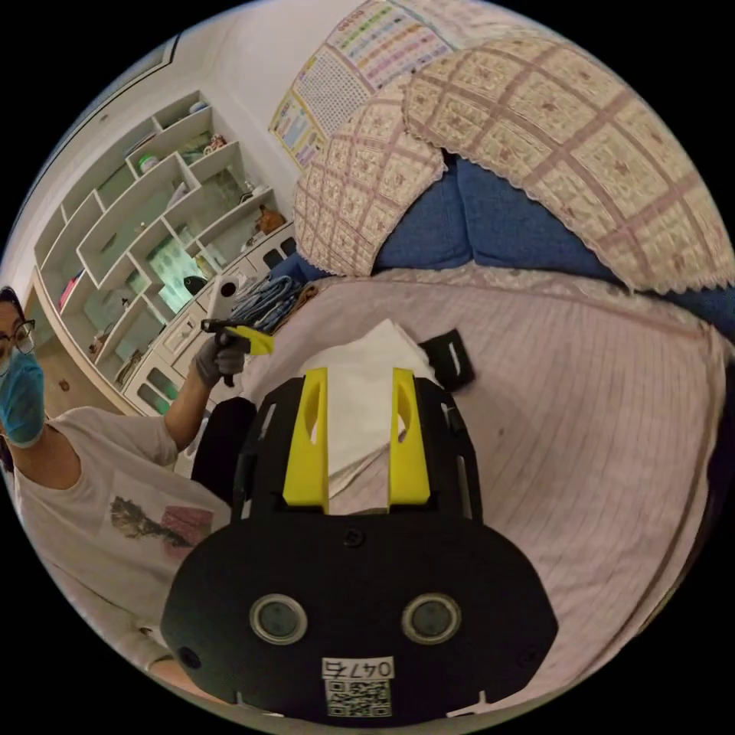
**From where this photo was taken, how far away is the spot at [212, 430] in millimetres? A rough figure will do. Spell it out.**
four hundred seventy-five millimetres

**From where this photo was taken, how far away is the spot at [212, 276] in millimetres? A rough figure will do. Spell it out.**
one thousand three hundred forty-five millimetres

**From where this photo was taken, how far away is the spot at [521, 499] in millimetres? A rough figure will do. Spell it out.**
one hundred sixty-eight millimetres

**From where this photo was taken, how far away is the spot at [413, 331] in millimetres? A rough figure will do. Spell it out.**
four hundred thirty-one millimetres

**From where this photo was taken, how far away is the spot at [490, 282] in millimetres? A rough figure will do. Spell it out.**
four hundred fourteen millimetres

